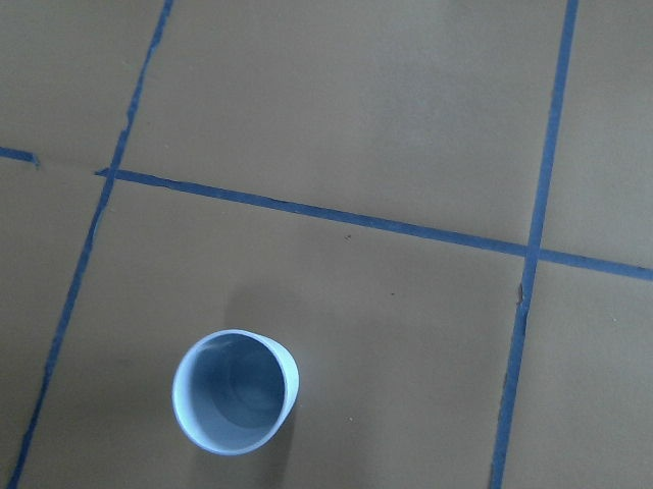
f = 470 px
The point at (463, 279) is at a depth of 406 mm.
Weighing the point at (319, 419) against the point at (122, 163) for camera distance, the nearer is the point at (319, 419).
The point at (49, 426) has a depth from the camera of 419 mm.
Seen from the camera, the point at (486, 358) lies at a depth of 393 mm.
